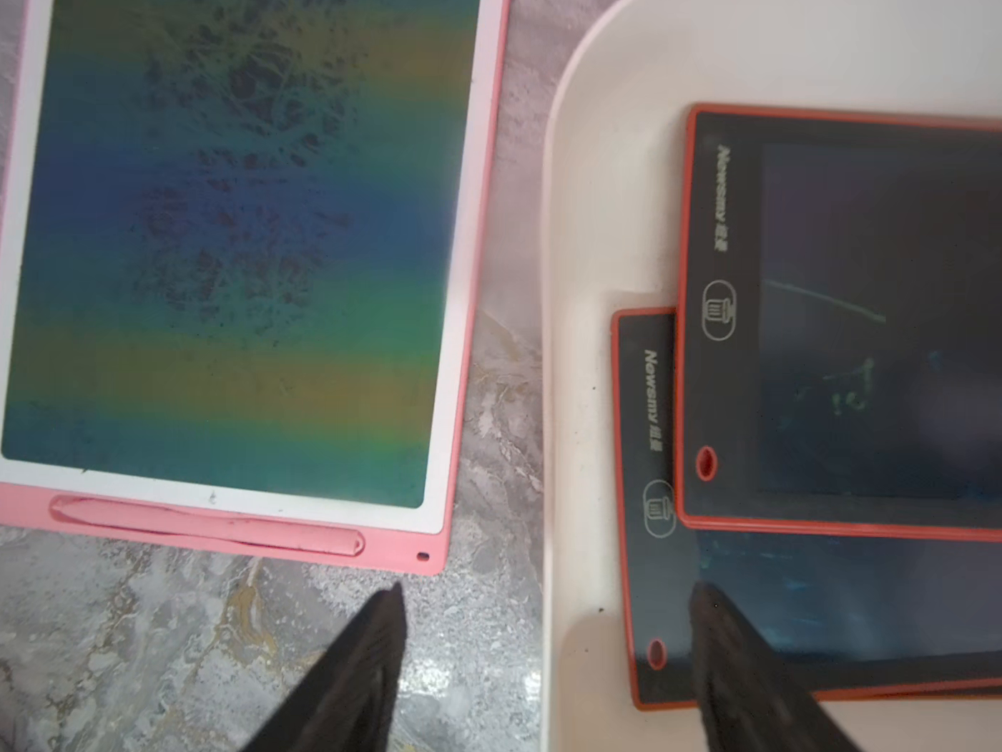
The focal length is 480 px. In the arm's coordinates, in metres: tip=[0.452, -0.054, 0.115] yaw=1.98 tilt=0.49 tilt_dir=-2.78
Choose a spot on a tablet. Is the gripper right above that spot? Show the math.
Tablet: pixel (956, 333)
Going straight down, the gripper lands at: (541, 475)
Offset right in the image ≈ 0.162 m
Offset up in the image ≈ 0.054 m
Image right, in the arm's axes = (cos(yaw), sin(yaw)) = (cos(1.98), sin(1.98)) = (-0.398, 0.917)
Image up, in the arm's axes = (-sin(yaw), cos(yaw)) = (-0.917, -0.398)
Move = offset right × image right + offset up × image up = 0.162 × (-0.398, 0.917) + 0.054 × (-0.917, -0.398) = (-0.114, 0.127) m
Target = tip + move = (0.452, -0.054) + (-0.114, 0.127) = (0.338, 0.073) m
Distance to move = √((-0.114)² + 0.127²) = 0.171 m
Lined up (within 0.02 m)? 0.171 ≥ 0.02, so no
